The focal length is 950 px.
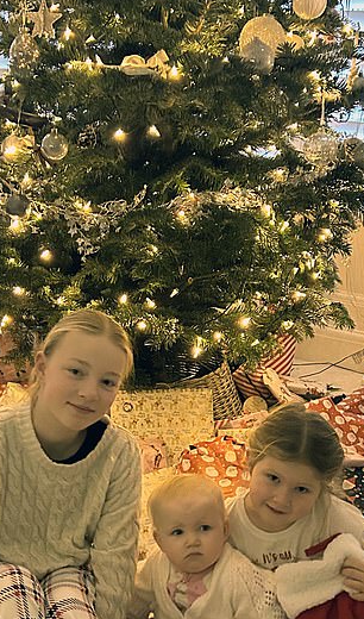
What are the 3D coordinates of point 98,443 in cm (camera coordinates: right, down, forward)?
(-15, 25, 172)

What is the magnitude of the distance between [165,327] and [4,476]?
70 cm

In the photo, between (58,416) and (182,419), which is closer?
(58,416)

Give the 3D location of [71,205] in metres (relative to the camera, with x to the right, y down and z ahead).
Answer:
(-0.26, -0.24, 2.24)

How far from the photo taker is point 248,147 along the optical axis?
2.60 meters

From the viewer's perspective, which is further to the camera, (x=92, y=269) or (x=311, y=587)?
(x=92, y=269)

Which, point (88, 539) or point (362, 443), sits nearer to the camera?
point (88, 539)

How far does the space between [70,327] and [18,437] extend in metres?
0.22

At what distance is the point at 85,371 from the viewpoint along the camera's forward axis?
5.36 feet

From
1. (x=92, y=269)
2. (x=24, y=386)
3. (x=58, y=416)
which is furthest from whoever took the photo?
(x=24, y=386)

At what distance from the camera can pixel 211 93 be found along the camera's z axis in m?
2.22

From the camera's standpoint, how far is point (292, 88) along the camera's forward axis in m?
2.41

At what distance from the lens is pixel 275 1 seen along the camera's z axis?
8.02 feet

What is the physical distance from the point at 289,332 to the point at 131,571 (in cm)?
102

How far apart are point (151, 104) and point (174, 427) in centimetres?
83

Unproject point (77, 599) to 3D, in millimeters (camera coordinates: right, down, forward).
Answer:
(-184, 514, 1636)

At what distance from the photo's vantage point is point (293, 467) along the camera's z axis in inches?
67.3

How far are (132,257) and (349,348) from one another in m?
1.75

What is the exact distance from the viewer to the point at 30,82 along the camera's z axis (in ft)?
7.36

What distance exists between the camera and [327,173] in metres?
2.49

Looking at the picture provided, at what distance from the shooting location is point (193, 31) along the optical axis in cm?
225

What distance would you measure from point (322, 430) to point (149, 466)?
0.79m

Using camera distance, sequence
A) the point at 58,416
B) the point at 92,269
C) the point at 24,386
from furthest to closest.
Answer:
the point at 24,386, the point at 92,269, the point at 58,416
